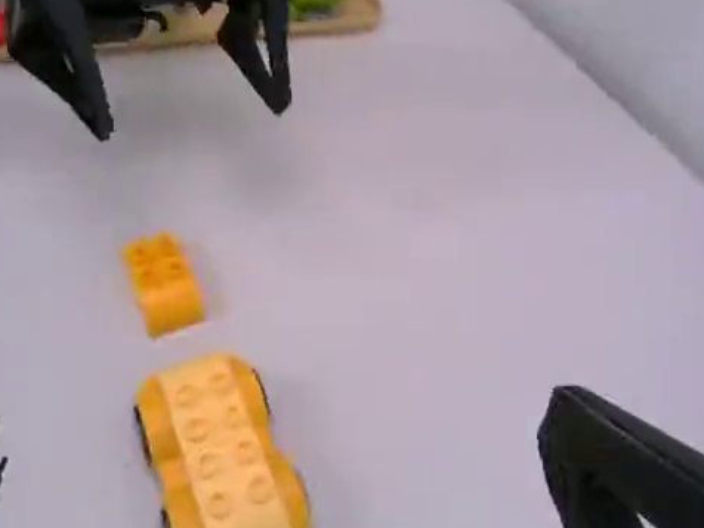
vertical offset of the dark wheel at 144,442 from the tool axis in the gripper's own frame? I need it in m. Move 0.137 m down.
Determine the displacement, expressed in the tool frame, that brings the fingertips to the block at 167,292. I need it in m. It's 0.055 m left, 0.104 m down and 0.192 m forward in the gripper's frame.
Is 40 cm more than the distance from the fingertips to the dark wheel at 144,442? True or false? true
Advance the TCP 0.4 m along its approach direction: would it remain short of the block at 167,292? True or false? false
